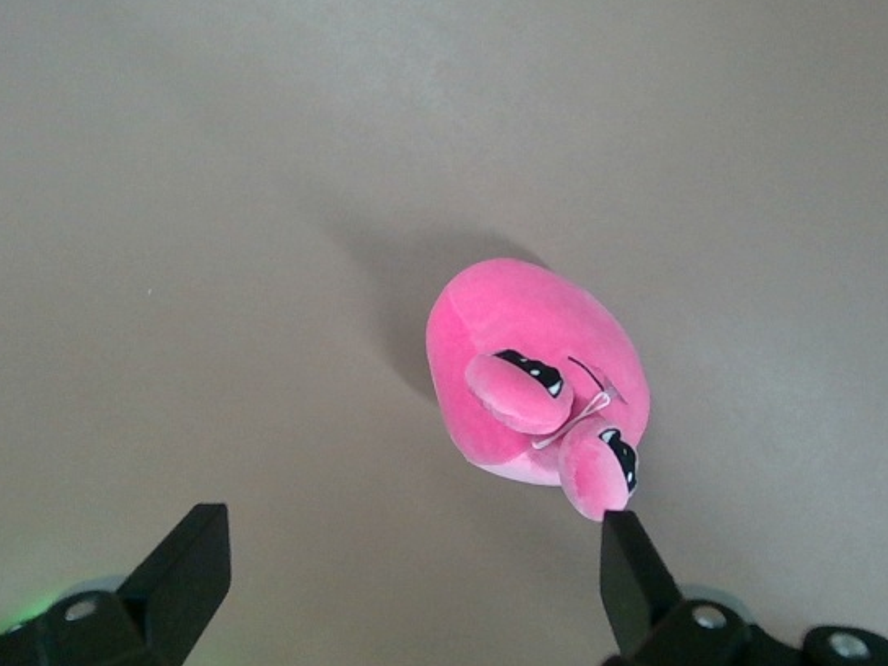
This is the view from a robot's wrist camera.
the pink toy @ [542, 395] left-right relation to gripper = right
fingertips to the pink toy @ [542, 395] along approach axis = 17.5 cm
